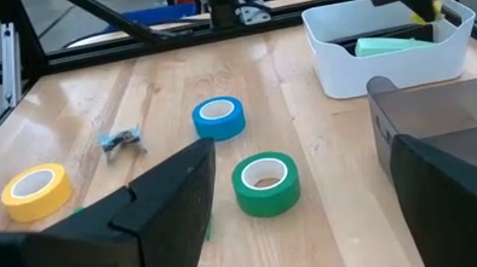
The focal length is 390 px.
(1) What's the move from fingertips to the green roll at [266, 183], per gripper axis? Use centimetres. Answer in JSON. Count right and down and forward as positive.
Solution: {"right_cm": -0.8, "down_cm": 15.3, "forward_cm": 20.6}
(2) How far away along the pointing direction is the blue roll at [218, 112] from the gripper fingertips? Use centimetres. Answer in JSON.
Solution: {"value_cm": 33.8}
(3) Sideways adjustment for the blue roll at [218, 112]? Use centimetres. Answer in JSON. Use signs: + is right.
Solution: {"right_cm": -6.6}
